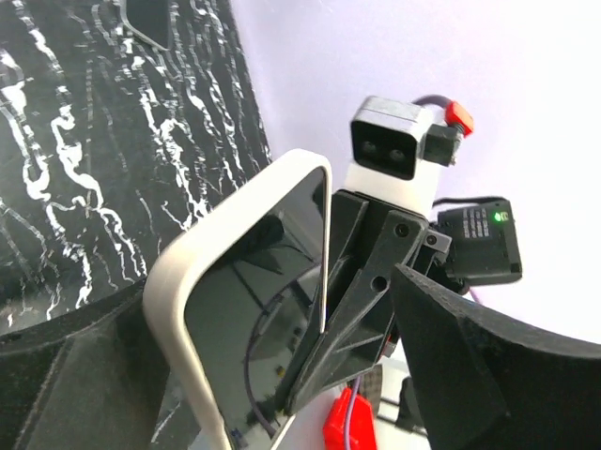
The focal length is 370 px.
What's the left-right separation from the fingertips to the phone at 146,18?
(A) 17.8 cm left (B) 17.8 cm right
(A)
how far forward along the gripper's pointing direction is the phone at 146,18 relative to the finger tips
(A) 39.7 cm (B) 20.8 cm (C) 10.9 cm
(A)
